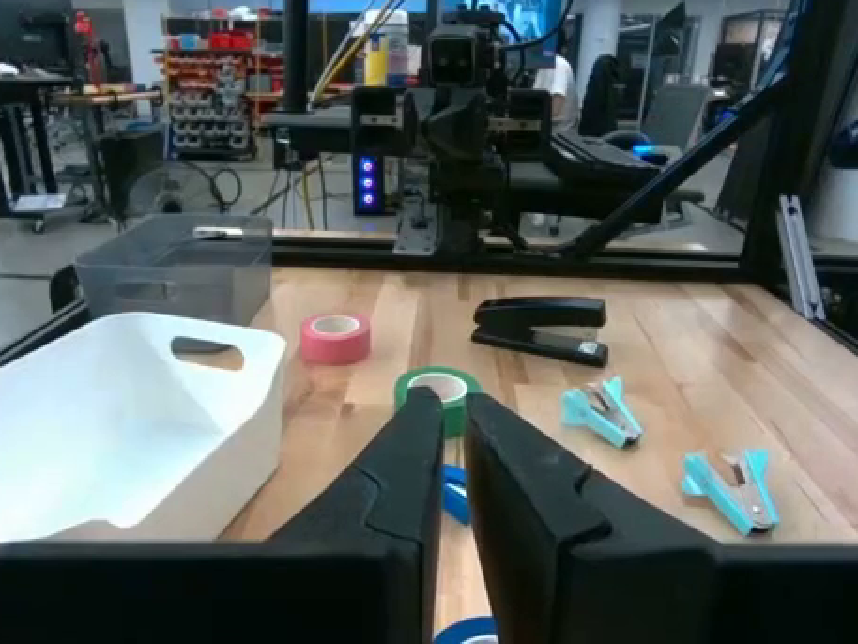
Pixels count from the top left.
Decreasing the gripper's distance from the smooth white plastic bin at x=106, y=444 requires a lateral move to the left.
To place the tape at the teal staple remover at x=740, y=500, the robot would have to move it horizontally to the right in the image.
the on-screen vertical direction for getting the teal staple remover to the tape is up
